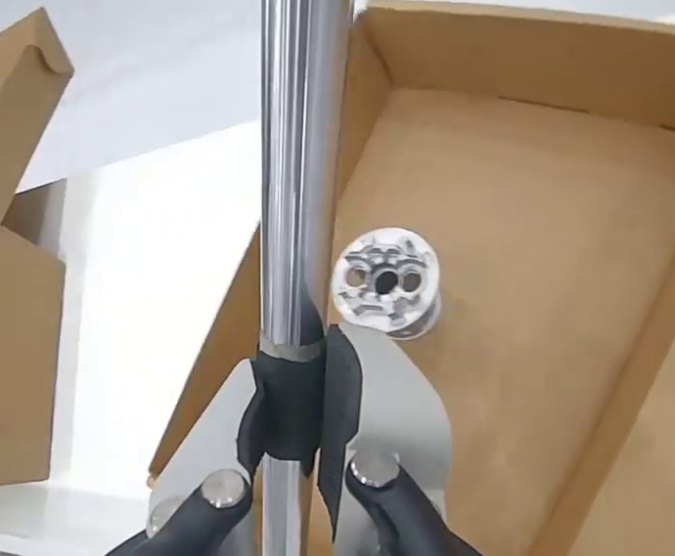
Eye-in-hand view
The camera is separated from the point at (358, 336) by 110 mm.
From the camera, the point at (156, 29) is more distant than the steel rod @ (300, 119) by 1341 mm.
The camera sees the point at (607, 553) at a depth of 171 mm.
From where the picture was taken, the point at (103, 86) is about 1460 mm away.
